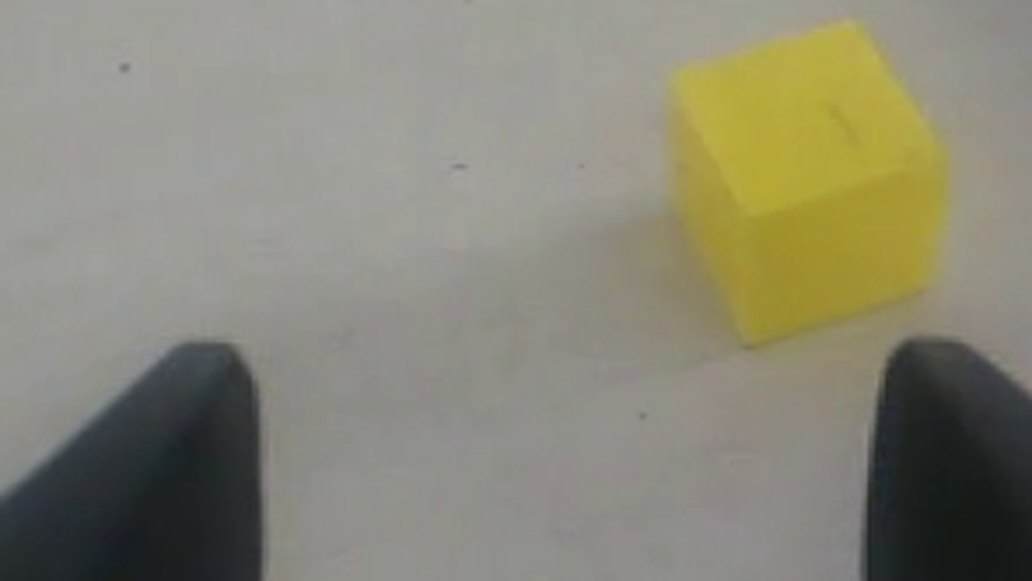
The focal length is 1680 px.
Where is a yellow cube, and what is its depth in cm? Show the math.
Pixel: (813, 169)
Endpoints: (768, 47), (853, 311)
Size in pixels = √((853 − 768)² + (311 − 47)²) = 277 px
Physical size ≈ 8.1 cm
Depth = focal length × physical size ÷ size in pixels = 1680 × 8.1 ÷ 277 = 49.1 cm
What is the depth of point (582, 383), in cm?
49.4
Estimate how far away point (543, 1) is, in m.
0.611
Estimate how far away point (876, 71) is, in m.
0.492
